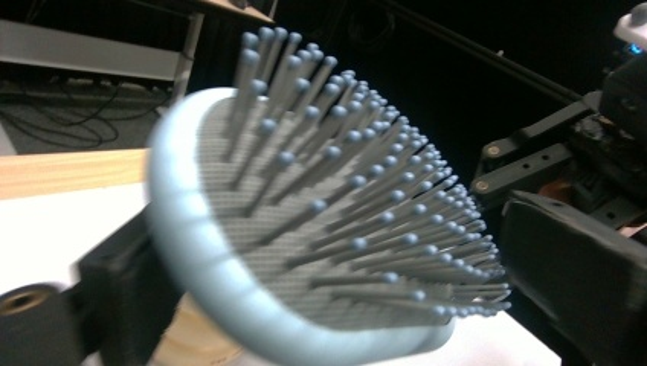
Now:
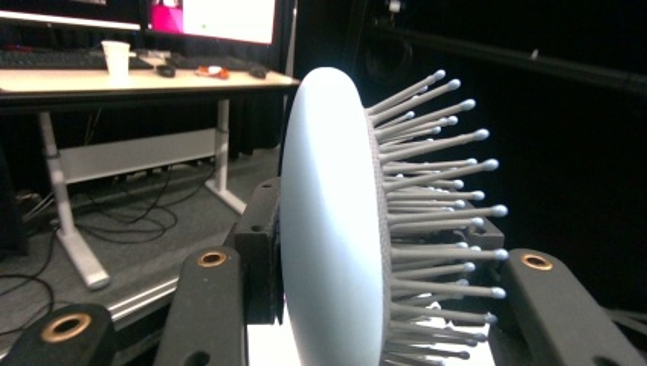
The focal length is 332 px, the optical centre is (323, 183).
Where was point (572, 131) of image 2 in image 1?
[513, 132]
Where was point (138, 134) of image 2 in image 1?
[91, 33]
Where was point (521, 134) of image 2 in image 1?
[470, 125]
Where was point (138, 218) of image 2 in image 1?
[73, 123]
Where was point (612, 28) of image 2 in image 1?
[567, 47]
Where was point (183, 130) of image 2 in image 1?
[145, 44]
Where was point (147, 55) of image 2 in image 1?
out of view
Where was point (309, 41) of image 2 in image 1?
out of view
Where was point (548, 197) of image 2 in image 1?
hidden
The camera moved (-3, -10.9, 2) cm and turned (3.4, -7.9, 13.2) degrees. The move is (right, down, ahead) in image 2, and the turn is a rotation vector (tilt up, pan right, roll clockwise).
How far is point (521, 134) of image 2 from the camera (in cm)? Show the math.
Match in image 1: (470, 125)
Lens distortion: small
With the camera's turn undone = (470, 125) rotated by (-3.4, 7.9, -13.2) degrees = (510, 102)
Shift in y = 102 - 134 = -32 px
Pixels from centre = 102 - 183 = -81 px
Depth = (focal length · move down - pixels from centre · move ahead) / shift = (332 · (-10.9) - (-81) · 2) / (-32) = (-3618.8 - (-162)) / (-32) = -3456.8 / (-32) = 108.0 cm
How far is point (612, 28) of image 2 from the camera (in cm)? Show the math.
Match in image 1: (567, 47)
Lens distortion: small
With the camera's turn undone = (567, 47) rotated by (-3.4, 7.9, -13.2) degrees = (596, -6)
Shift in y = -6 - 28 = -34 px
Pixels from centre = -6 - 183 = -189 px
Depth = (focal length · move down - pixels from centre · move ahead) / shift = (332 · (-10.9) - (-189) · 2) / (-34) = (-3618.8 - (-378)) / (-34) = -3240.8 / (-34) = 95.3 cm
